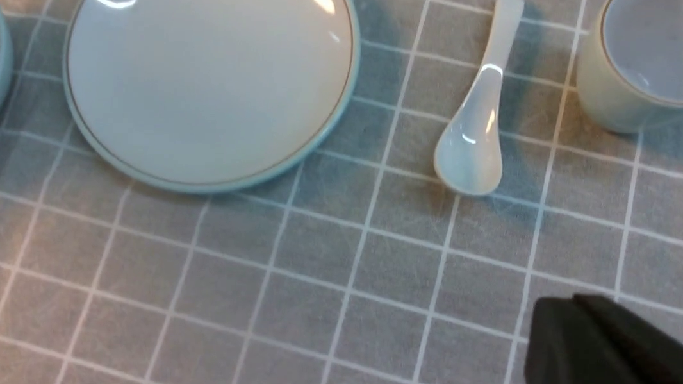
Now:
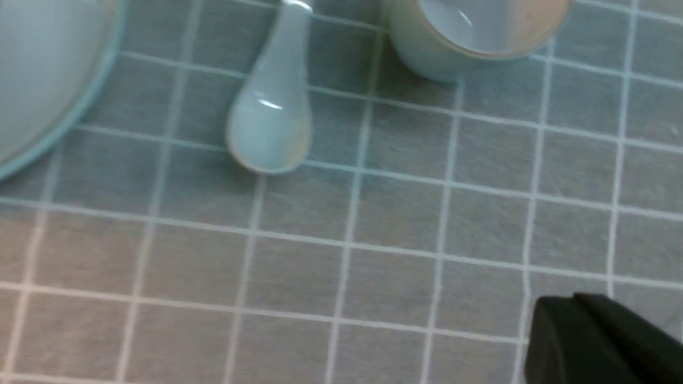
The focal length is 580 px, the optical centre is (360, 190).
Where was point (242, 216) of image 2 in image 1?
[438, 235]
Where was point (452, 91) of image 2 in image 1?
[633, 143]
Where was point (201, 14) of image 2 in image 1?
[418, 71]
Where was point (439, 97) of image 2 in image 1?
[620, 150]
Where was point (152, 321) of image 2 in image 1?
[360, 311]
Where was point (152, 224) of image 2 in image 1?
[366, 232]
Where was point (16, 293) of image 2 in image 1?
[262, 272]
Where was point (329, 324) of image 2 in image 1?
[508, 341]
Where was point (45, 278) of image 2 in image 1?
[284, 263]
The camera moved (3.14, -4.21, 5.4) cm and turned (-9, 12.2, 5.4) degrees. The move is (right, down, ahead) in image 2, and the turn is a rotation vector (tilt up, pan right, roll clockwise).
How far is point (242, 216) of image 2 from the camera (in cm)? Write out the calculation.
Match in image 1: (438, 235)
Lens distortion: small
Without the rotation = (438, 235) rotated by (9, -12.2, -5.4) degrees = (313, 142)
Parallax in y = 142 − 216 = -74 px
Pixels from centre = 142 − 190 = -48 px
Depth = (focal length × move down − pixels from centre × move ahead) / parallax = (580 × (-4.21) − (-48) × 5.4) / (-74) = (-2441.8 − (-259.2)) / (-74) = -2182.6 / (-74) = 29.5 cm
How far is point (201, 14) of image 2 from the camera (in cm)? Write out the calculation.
Match in image 1: (418, 71)
Lens distortion: small
Without the rotation = (418, 71) rotated by (9, -12.2, -5.4) degrees = (277, -28)
Parallax in x = 277 − 201 = 76 px
Pixels from centre = 277 − 360 = -83 px
Depth = (focal length × move right − pixels from centre × move ahead) / parallax = (580 × 3.14 − (-83) × 5.4) / 76 = (1821.2 − (-448.2)) / 76 = 2269.4 / 76 = 29.9 cm
